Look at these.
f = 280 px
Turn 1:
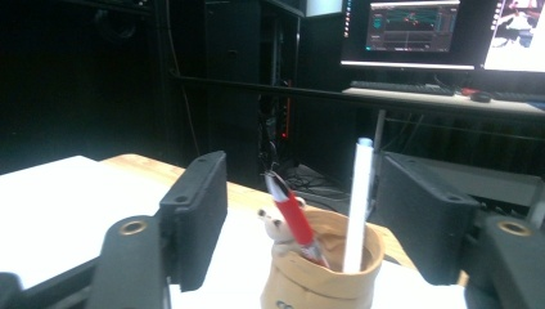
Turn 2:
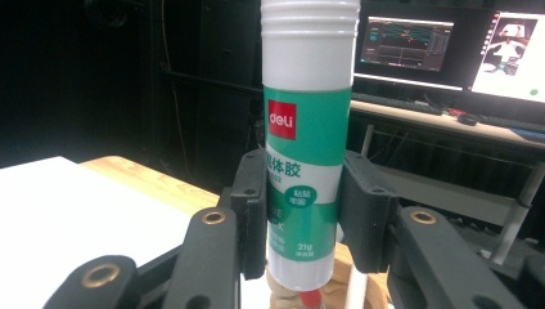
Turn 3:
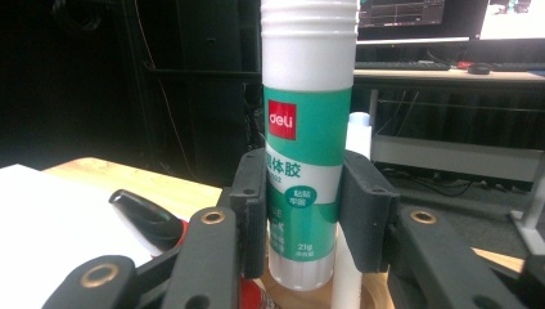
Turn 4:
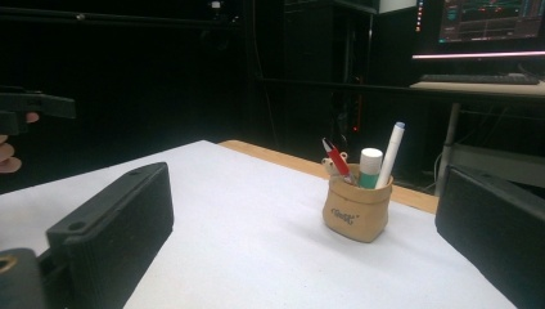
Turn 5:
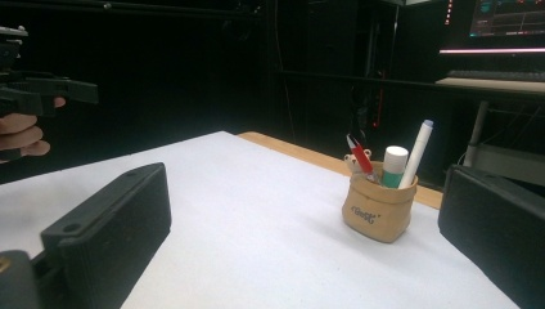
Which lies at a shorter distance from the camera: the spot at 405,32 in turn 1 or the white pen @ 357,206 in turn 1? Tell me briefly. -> The closer one is the white pen @ 357,206 in turn 1.
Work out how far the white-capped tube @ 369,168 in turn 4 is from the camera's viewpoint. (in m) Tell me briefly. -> 0.345 metres or so.
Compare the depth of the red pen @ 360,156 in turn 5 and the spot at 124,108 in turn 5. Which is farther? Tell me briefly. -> I'd go with the spot at 124,108 in turn 5.
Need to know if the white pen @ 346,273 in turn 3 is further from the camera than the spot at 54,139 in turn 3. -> No.
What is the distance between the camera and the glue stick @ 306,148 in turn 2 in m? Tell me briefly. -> Roughly 0.081 metres.
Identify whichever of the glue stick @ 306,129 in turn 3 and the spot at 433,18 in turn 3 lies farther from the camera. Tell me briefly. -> My answer is the spot at 433,18 in turn 3.
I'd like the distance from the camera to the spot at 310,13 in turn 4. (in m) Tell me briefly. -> Estimated at 1.492 metres.
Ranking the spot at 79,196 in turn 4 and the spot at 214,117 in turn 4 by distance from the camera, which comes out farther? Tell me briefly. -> The spot at 214,117 in turn 4 is the farther one.
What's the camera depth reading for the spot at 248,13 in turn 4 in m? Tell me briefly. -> It's roughly 1.428 metres from the lens.
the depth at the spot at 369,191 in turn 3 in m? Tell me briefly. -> 0.074 metres, roughly.
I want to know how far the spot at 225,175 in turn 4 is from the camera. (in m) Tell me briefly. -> About 0.552 metres from the camera.
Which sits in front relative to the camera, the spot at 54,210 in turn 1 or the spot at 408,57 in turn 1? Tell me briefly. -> the spot at 54,210 in turn 1
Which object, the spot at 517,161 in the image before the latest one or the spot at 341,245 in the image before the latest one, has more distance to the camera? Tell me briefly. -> The farther one is the spot at 517,161 in the image before the latest one.
